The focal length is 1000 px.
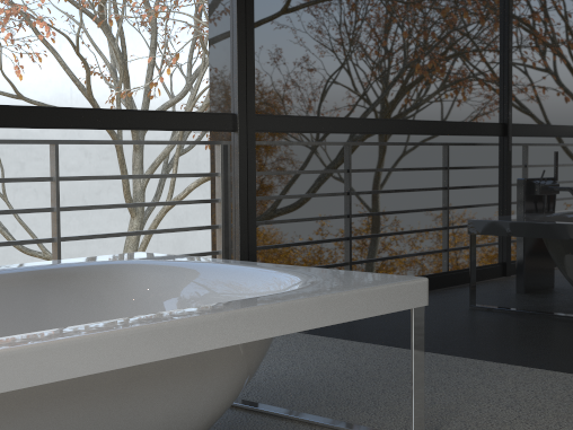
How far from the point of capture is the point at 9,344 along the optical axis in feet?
6.40

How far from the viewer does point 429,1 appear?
4.30 metres

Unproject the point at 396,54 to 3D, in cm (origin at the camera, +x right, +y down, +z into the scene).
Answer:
(49, -71, 443)

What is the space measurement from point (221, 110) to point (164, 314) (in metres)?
7.17

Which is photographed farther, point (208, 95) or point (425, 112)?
point (208, 95)

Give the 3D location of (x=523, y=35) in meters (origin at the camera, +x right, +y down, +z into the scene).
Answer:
(0.95, -0.72, 4.01)

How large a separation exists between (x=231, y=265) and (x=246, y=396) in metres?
0.55

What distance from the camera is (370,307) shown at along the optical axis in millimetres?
2758

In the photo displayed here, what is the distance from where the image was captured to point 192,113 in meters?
4.82

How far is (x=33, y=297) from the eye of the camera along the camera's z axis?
10.7 ft

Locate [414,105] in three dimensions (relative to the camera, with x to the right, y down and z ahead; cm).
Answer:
(56, -48, 438)

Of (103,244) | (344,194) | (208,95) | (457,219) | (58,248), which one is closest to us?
(457,219)

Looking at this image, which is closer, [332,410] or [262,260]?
[332,410]

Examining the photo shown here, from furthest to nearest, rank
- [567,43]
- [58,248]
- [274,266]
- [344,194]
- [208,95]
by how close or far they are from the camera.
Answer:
1. [208,95]
2. [58,248]
3. [344,194]
4. [567,43]
5. [274,266]

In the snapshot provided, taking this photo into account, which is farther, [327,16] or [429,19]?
[327,16]

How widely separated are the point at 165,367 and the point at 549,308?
2008mm

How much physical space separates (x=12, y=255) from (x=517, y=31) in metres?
3.13

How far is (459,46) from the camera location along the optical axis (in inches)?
166

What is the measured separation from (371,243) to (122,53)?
1535 cm

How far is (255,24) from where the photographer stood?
197 inches

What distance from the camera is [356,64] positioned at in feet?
15.0

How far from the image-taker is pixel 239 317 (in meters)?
2.38

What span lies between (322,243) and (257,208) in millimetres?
452
